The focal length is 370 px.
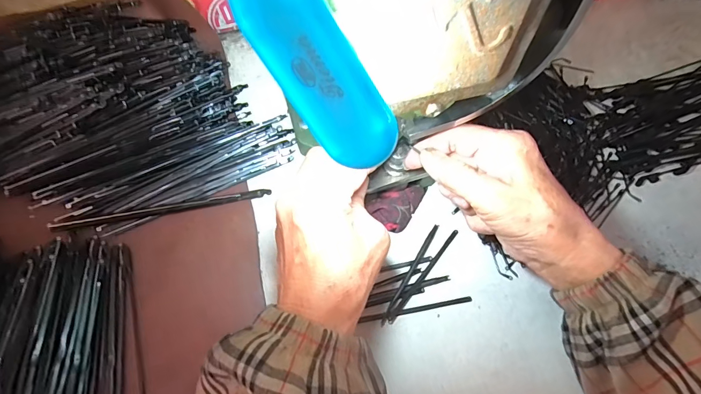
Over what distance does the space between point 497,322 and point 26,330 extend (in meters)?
0.363

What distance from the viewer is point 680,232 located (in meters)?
0.322

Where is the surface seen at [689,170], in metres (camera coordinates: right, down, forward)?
(0.323, -0.025, 0.350)

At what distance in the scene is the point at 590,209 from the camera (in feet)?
1.083

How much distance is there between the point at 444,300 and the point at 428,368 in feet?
0.173

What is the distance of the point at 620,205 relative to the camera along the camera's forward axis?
33.7 centimetres

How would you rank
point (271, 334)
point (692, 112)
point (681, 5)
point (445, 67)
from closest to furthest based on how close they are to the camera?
1. point (445, 67)
2. point (271, 334)
3. point (692, 112)
4. point (681, 5)

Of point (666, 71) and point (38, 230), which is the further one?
point (666, 71)

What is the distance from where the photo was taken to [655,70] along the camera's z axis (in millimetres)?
411

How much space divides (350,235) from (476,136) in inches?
4.81

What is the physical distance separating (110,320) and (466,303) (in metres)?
0.285

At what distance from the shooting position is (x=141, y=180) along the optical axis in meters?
0.344

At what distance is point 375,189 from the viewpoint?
0.317 m

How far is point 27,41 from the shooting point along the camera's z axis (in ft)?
1.319

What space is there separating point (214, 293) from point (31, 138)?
233 millimetres

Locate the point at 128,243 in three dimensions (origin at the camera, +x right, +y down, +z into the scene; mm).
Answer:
(-195, 41, 324)

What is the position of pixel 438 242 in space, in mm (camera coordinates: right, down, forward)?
(77, 39, 319)

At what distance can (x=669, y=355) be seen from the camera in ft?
0.686

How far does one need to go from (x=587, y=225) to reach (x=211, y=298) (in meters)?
0.280

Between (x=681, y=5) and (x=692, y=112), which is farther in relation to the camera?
(x=681, y=5)

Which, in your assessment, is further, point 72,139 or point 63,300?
point 72,139

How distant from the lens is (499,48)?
171mm

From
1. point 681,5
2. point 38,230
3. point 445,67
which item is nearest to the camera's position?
point 445,67
